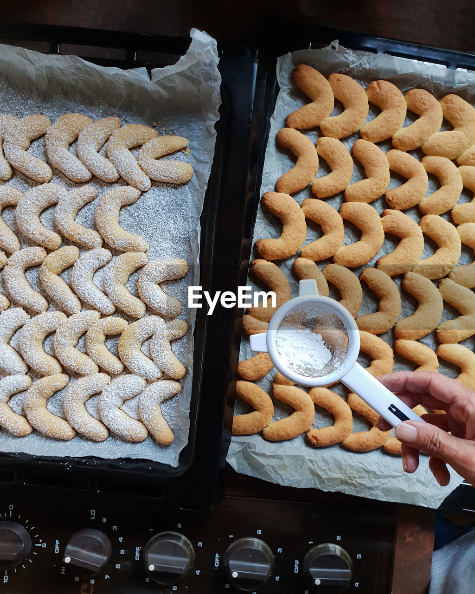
Edge to edge, the white plastic sieve located at column 337, row 346 spans 65 mm.
A grasp on the sieve handle located at column 377, row 396 requires a jaw opening of about 17 mm.
In the real scene, the sieve handle located at column 377, row 396 and the crescent cookie located at column 79, row 409 are separated by 254 mm, point to point.
Side to side, the width of the crescent cookie located at column 79, row 409 is about 36 mm.
